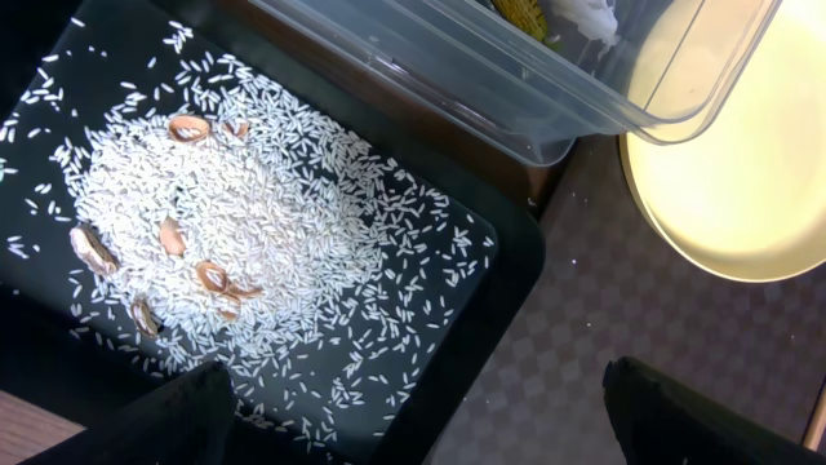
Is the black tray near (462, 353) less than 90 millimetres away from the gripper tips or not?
no
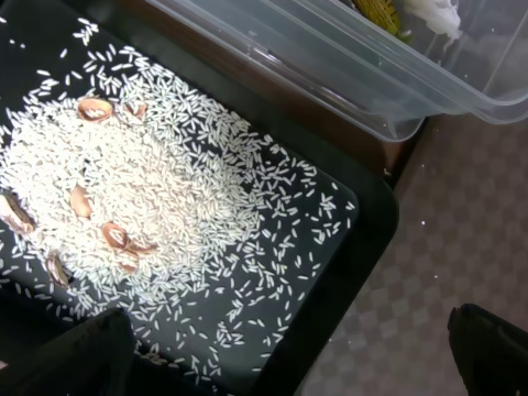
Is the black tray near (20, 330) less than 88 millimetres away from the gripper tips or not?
no
